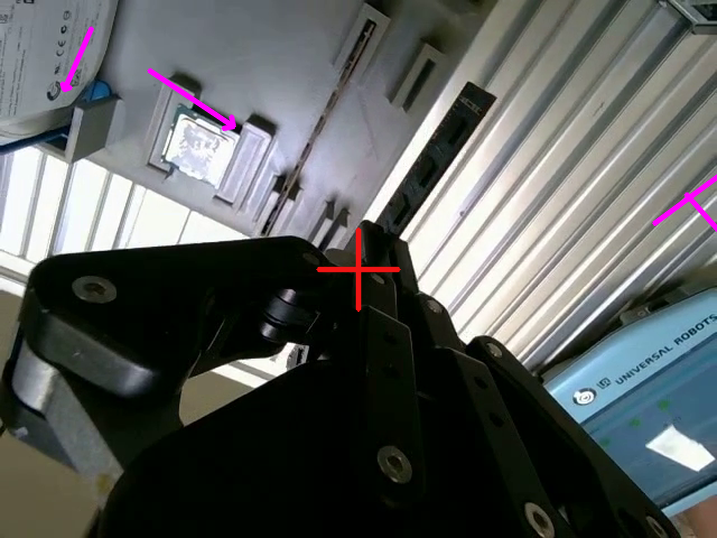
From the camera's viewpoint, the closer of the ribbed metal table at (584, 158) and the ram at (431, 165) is the ram.
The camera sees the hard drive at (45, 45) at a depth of 19.0 centimeters.
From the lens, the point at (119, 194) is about 29.1 centimeters away.
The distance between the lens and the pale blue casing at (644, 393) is 33.7 centimeters.
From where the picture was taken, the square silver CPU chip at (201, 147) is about 25.8 centimeters away.
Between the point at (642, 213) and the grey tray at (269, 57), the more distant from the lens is the point at (642, 213).
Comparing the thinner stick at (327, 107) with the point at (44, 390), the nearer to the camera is the point at (44, 390).
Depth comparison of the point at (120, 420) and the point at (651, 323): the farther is the point at (651, 323).
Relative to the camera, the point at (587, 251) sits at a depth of 31.4 centimeters.
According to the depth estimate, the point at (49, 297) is 6.7 centimeters from the camera.
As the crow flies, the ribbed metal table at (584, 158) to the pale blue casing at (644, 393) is 19.2 centimeters.
